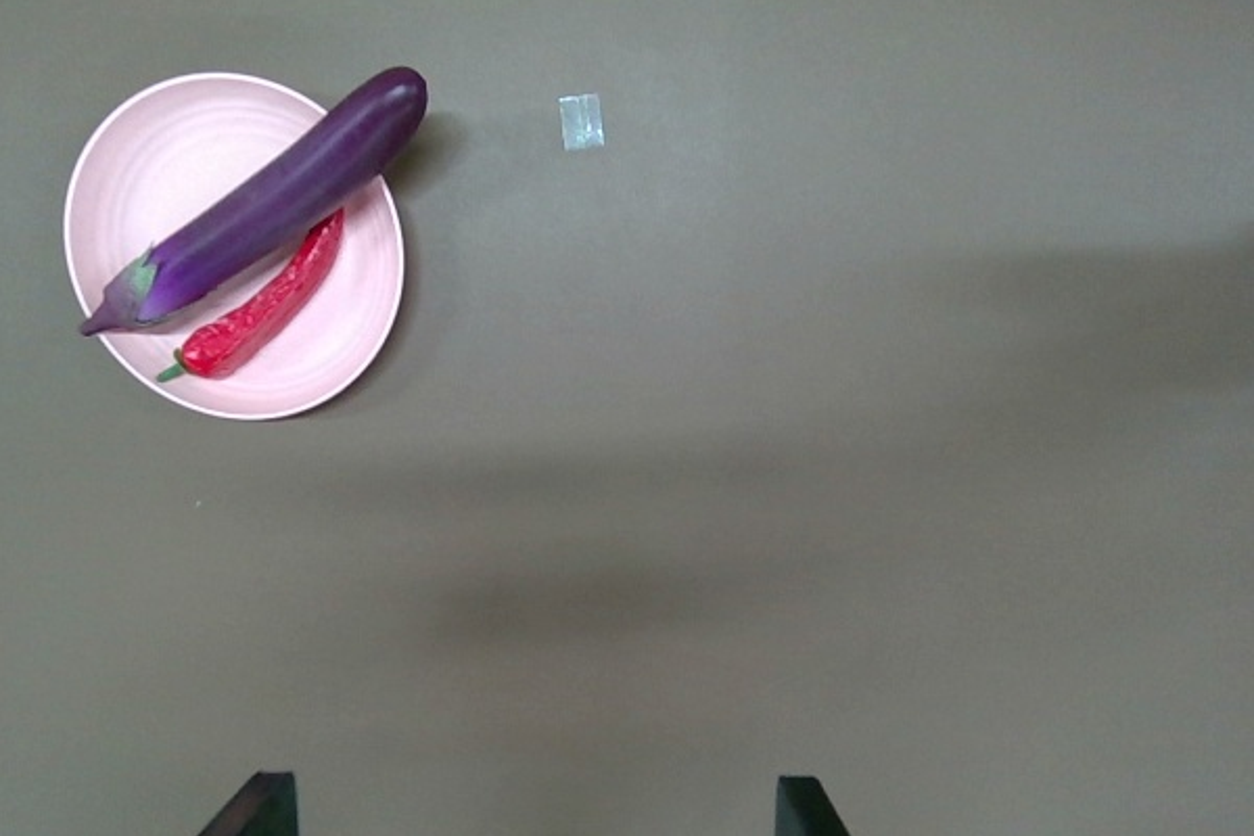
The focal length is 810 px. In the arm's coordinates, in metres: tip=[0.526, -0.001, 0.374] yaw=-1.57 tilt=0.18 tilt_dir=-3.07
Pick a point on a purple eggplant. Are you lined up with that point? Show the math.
Purple eggplant: pixel (368, 126)
Spot straight below the gripper: (567, 427)
Error right in the picture: about -0.099 m
Error up in the picture: about 0.176 m
Picture right, in the arm's axes = (cos(yaw), sin(yaw)) = (cos(-1.57), sin(-1.57)) = (0.001, -1.000)
Picture up, in the arm's axes = (-sin(yaw), cos(yaw)) = (1.000, 0.001)
Move = error right * picture right + error up * picture up = -0.099 * (0.001, -1.000) + 0.176 * (1.000, 0.001) = (0.176, 0.099) m
Goal = tip + move = (0.526, -0.001) + (0.176, 0.099) = (0.702, 0.098) m
Distance to move = sqrt(0.176^2 + 0.099^2) = 0.202 m
Lined up (within 0.02 m)? 0.202 >= 0.02, so no
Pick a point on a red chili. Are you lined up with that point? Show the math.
Red chili: pixel (224, 341)
Spot straight below the gripper: (567, 427)
Error right in the picture: about -0.206 m
Error up in the picture: about 0.063 m
Picture right, in the arm's axes = (cos(yaw), sin(yaw)) = (cos(-1.57), sin(-1.57)) = (0.001, -1.000)
Picture up, in the arm's axes = (-sin(yaw), cos(yaw)) = (1.000, 0.001)
Move = error right * picture right + error up * picture up = -0.206 * (0.001, -1.000) + 0.063 * (1.000, 0.001) = (0.063, 0.206) m
Goal = tip + move = (0.526, -0.001) + (0.063, 0.206) = (0.589, 0.205) m
Distance to move = sqrt(0.063^2 + 0.206^2) = 0.215 m
Lined up (within 0.02 m)? 0.215 >= 0.02, so no
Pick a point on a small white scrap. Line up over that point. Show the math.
Small white scrap: pixel (582, 122)
Spot straight below the gripper: (567, 427)
Error right in the picture: about 0.013 m
Error up in the picture: about 0.187 m
Picture right, in the arm's axes = (cos(yaw), sin(yaw)) = (cos(-1.57), sin(-1.57)) = (0.001, -1.000)
Picture up, in the arm's axes = (-sin(yaw), cos(yaw)) = (1.000, 0.001)
Move = error right * picture right + error up * picture up = 0.013 * (0.001, -1.000) + 0.187 * (1.000, 0.001) = (0.187, -0.013) m
Goal = tip + move = (0.526, -0.001) + (0.187, -0.013) = (0.713, -0.014) m
Distance to move = sqrt(0.187^2 + (-0.013)^2) = 0.187 m
Lined up to begin with (within 0.02 m)? 0.187 >= 0.02, so no
